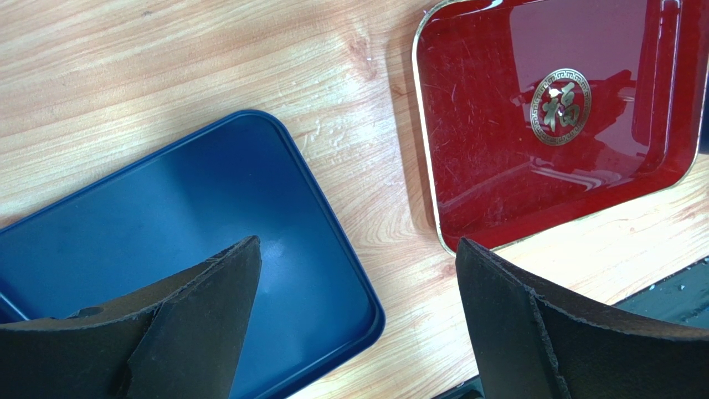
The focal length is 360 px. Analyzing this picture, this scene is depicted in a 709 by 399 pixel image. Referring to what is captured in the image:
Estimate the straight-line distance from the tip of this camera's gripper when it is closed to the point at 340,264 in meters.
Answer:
0.11

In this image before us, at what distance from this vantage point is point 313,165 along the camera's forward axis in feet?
0.75

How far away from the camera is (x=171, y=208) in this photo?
8.29 inches

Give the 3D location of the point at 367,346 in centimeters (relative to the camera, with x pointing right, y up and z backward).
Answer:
(0.6, -10.6, -26.5)

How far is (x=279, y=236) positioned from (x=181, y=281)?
0.457 feet

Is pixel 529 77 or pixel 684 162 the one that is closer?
pixel 529 77

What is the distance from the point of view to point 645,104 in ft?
0.94

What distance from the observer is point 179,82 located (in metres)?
0.19

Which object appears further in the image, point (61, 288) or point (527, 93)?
point (527, 93)

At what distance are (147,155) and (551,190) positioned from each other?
0.28 m

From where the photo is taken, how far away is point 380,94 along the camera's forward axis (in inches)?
8.95

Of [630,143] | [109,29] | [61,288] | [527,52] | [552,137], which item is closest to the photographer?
[109,29]

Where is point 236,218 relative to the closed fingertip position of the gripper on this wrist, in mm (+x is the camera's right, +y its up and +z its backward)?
(-76, 9, -74)

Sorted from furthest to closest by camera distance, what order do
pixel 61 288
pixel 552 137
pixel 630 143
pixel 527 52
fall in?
pixel 630 143, pixel 552 137, pixel 527 52, pixel 61 288

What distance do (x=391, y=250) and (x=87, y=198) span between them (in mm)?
188

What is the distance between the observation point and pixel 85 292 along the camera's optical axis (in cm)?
20.9

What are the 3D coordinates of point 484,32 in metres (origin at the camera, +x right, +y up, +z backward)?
(0.081, 0.111, -0.233)

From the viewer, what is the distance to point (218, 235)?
0.22 meters

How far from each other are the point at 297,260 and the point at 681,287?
1.308 feet

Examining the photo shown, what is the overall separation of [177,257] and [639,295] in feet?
1.37

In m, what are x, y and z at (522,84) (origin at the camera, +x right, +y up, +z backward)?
(0.114, 0.083, -0.251)

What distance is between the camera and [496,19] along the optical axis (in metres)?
0.23

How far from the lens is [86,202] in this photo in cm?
19.7

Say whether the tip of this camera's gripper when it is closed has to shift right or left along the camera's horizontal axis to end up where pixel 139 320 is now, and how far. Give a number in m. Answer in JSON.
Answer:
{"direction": "left", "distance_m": 0.041}

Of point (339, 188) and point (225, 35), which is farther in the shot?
point (339, 188)

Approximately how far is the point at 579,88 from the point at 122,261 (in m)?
0.33

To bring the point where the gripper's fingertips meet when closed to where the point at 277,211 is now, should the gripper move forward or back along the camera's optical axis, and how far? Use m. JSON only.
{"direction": "forward", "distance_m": 0.080}
